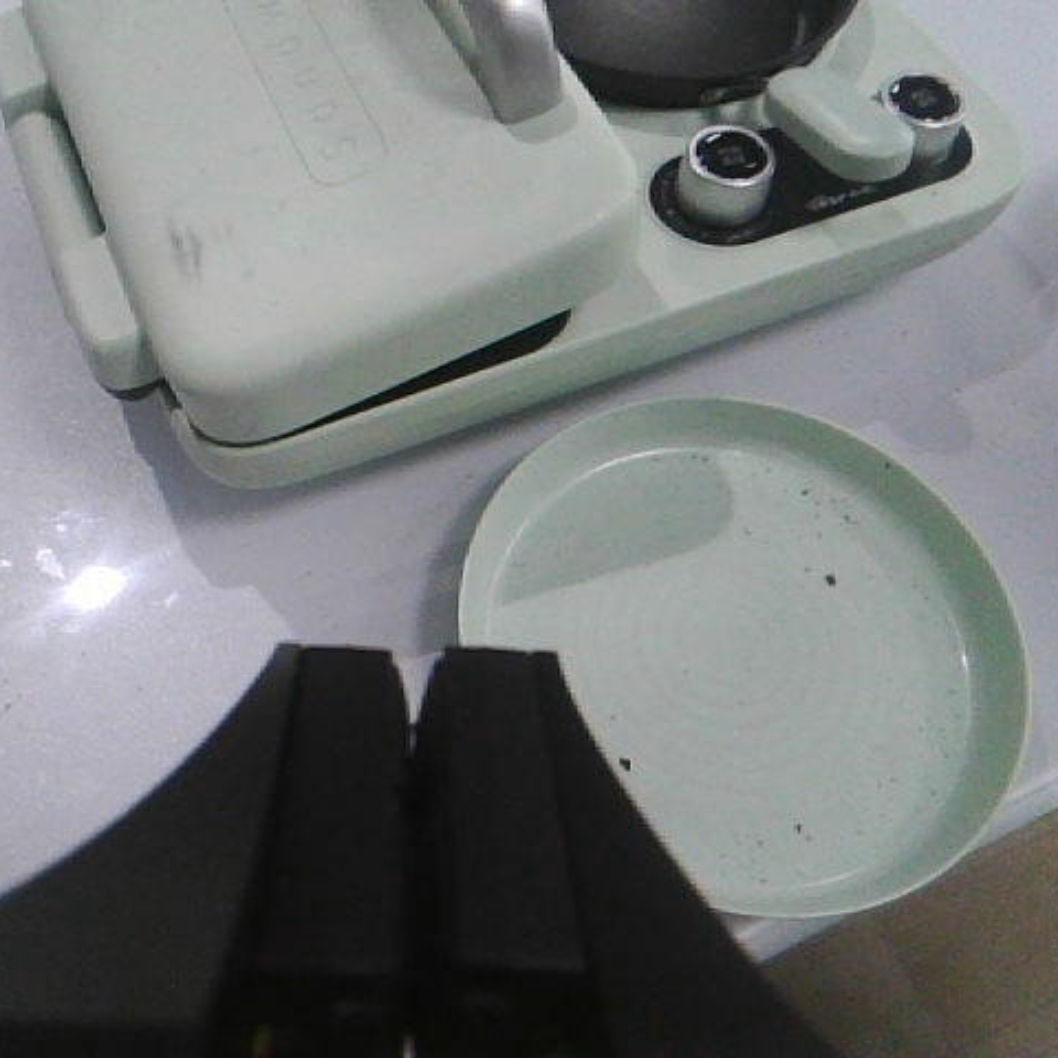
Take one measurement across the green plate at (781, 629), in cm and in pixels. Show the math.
True size ≈ 18.4 cm
Opposite edges: (571, 431), (965, 850)
Size in the image = sqrt((965 - 571)^2 + (850 - 431)^2) = 575 px
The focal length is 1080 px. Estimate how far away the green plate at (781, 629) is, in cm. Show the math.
Depth = focal length * true size / size in the image = 1080 * 18.4 / 575 = 34.6 cm
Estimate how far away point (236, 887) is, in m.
0.074
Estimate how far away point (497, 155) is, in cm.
34.6
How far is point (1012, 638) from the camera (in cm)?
36.2
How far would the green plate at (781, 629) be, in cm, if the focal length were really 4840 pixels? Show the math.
Depth = focal length * true size / size in the image = 4840 * 18.4 / 575 = 154.9 cm
